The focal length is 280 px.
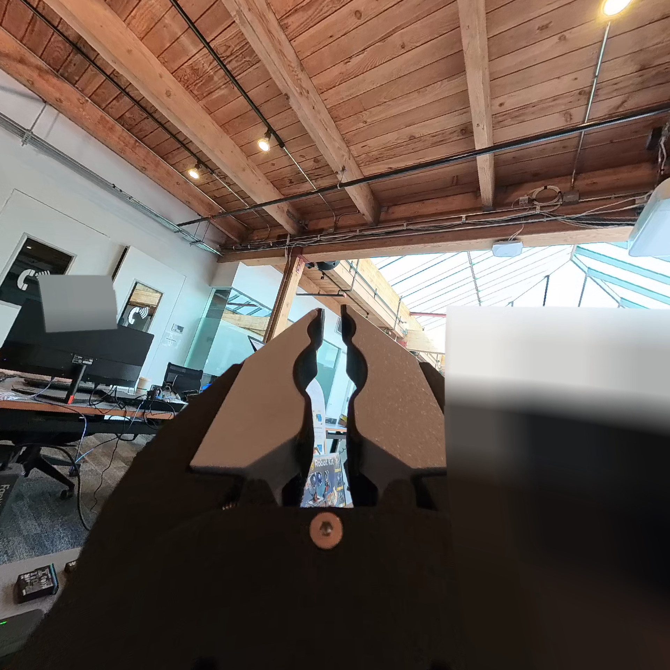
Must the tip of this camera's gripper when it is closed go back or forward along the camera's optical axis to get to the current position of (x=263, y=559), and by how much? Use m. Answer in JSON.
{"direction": "back", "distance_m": 0.106}

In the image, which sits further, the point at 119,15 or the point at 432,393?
the point at 119,15

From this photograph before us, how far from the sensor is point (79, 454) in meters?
2.618

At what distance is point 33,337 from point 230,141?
2.776 metres

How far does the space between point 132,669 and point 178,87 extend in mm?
3717

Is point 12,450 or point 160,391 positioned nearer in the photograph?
point 12,450

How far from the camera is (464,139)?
2.413m

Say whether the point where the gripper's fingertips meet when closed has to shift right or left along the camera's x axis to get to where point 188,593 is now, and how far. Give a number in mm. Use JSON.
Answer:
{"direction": "left", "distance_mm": 22}

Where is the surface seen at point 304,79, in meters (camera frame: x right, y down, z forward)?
(-0.239, -2.005, 2.204)

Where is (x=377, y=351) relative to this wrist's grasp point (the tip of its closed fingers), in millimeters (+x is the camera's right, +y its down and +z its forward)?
(16, 20, -52)

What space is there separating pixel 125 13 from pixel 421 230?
3014 mm

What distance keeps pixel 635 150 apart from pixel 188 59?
12.015ft

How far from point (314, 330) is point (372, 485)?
1.276 ft

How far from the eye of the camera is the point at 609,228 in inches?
88.15

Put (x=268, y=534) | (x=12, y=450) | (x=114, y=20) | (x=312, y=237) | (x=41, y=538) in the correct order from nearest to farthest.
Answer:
(x=268, y=534) < (x=12, y=450) < (x=41, y=538) < (x=114, y=20) < (x=312, y=237)

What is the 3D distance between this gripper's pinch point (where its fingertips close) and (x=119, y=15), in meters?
3.594

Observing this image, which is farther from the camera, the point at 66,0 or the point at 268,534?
the point at 66,0

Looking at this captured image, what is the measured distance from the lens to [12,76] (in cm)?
272.6

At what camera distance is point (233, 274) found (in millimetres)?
4852

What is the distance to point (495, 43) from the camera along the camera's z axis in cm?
177.5

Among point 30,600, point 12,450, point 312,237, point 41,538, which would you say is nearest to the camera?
point 30,600

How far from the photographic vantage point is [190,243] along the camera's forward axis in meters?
4.666

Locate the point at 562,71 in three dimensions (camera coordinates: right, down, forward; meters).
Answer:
(1.476, -1.709, 1.823)

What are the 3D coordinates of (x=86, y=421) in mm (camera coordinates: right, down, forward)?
(-1234, 430, 1395)

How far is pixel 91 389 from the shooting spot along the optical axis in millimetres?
1657

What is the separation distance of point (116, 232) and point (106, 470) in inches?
123.18

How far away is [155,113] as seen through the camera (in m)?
2.984
